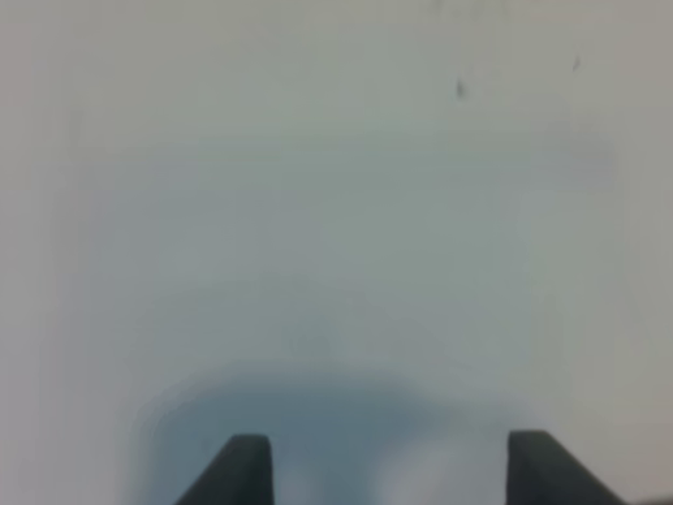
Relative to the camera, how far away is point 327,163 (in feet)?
1.386

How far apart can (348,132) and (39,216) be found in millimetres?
165

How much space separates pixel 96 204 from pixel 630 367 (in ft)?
0.911

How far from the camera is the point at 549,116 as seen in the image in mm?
433

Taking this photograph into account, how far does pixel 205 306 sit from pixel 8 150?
5.55 inches

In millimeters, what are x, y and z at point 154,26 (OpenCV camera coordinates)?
(-105, -130, 462)

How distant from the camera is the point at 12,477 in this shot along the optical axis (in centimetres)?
35.8

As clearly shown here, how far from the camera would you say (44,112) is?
0.439 meters

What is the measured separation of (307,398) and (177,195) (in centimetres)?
12.8

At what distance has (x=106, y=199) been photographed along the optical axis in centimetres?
41.5

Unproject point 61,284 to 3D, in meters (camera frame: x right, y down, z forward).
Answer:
(-0.135, 0.016, 0.396)

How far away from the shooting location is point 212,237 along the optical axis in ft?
1.331

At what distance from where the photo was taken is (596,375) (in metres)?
0.373

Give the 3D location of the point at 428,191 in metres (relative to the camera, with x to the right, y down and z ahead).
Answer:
(0.049, -0.032, 0.414)

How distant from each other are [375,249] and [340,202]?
32 mm

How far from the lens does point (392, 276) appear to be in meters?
0.396

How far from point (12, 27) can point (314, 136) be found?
0.188 m

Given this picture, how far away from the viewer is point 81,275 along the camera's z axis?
398 millimetres
